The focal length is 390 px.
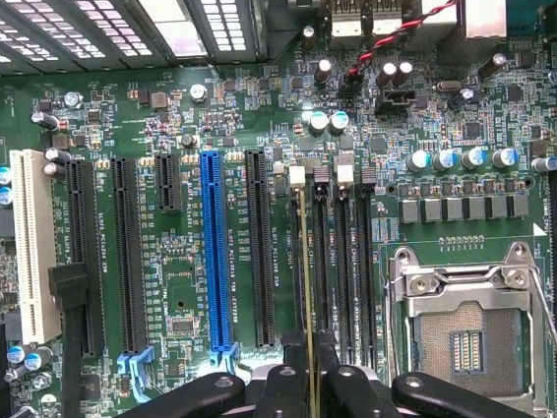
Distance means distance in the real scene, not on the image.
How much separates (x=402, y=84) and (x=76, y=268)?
0.557 ft

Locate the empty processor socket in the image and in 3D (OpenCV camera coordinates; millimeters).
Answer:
(467, 351), at (91, 68, 180)

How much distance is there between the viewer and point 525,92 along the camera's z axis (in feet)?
0.603

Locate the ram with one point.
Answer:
[307,321]

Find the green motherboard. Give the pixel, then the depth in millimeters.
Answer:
(221, 118), 185 millimeters

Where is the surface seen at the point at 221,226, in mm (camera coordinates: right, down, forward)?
(-26, 8, 178)

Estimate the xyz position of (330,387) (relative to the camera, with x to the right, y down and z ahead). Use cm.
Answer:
(1.4, 4.8, 10.1)

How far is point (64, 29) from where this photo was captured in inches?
5.84

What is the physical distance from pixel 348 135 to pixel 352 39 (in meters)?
0.042

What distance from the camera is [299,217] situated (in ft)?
0.600

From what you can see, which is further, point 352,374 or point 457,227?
point 457,227

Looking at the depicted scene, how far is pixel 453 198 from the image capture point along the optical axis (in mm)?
181

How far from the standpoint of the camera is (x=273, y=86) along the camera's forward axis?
18.5 cm

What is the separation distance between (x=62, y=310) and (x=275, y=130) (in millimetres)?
121

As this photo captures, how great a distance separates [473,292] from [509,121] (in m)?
0.084

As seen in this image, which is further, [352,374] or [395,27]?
[395,27]

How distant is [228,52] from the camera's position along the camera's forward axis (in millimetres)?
175

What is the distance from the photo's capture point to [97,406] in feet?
0.606

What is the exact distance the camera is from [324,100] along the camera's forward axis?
185 millimetres
